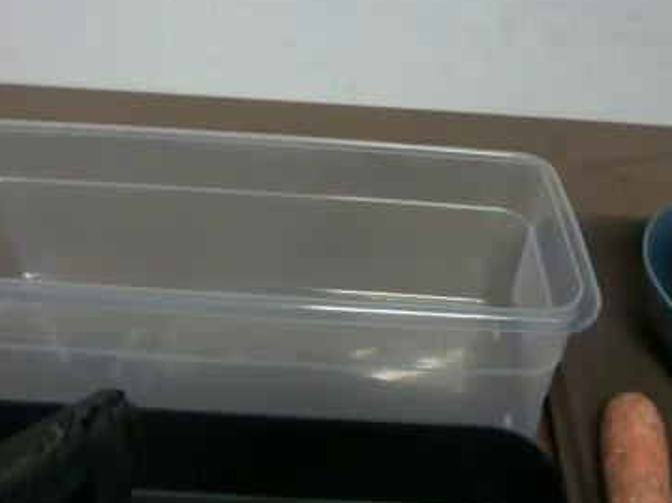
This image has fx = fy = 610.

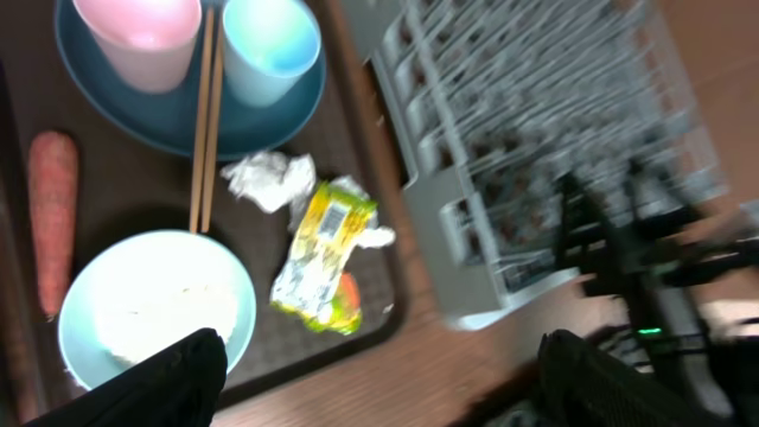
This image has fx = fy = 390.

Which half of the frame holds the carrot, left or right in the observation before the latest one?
right
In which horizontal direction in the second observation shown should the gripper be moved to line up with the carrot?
left
